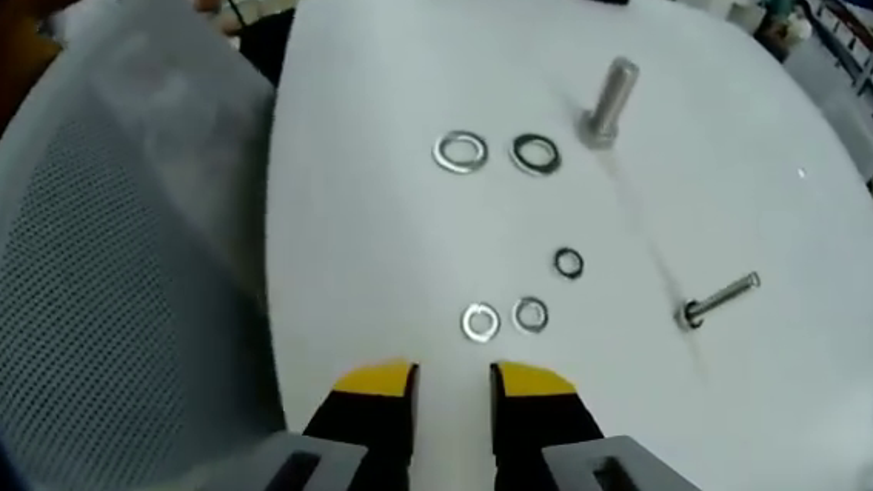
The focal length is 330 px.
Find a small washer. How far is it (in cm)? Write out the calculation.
Pixel: (479, 322)
Opposite edges: (480, 303), (480, 342)
Size in the image = 342 - 303 = 39 px
Actual size ≈ 1.9 cm
Distance from the camera = focal length · actual size / size in the image = 330 · 1.9 / 39 = 16.1 cm
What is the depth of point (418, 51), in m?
0.271
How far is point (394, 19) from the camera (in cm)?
31.2
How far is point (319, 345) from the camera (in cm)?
14.3
